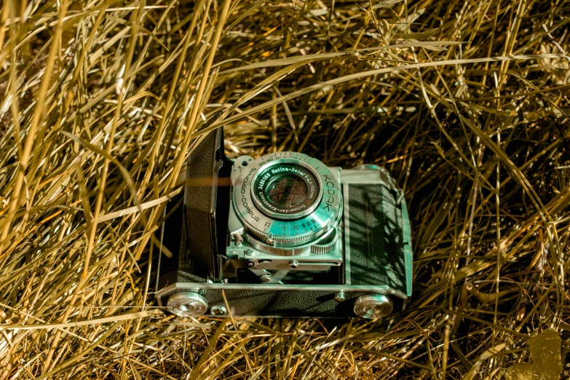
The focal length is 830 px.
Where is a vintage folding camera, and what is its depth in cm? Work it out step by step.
Pixel: (285, 238)
Opposite edges: (165, 231), (410, 244)
Apparent size = sqrt((410 - 165)^2 + (244 - 231)^2) = 245 px
True size ≈ 11.6 cm
Depth = focal length * true size / apparent size = 830 * 11.6 / 245 = 39.3 cm
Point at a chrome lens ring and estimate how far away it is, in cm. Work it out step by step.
Pixel: (297, 220)
Opposite edges: (233, 200), (341, 207)
Apparent size = sqrt((341 - 233)^2 + (207 - 200)^2) = 108 px
True size ≈ 4.9 cm
Depth = focal length * true size / apparent size = 830 * 4.9 / 108 = 37.7 cm
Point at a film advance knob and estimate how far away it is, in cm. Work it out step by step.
Pixel: (373, 306)
Opposite edges: (354, 307), (393, 305)
Apparent size = sqrt((393 - 354)^2 + (307 - 305)^2) = 39 px
True size ≈ 1.9 cm
Depth = focal length * true size / apparent size = 830 * 1.9 / 39 = 40.4 cm
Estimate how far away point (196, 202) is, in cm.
36.4
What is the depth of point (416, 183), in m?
0.470
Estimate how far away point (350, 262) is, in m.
0.403
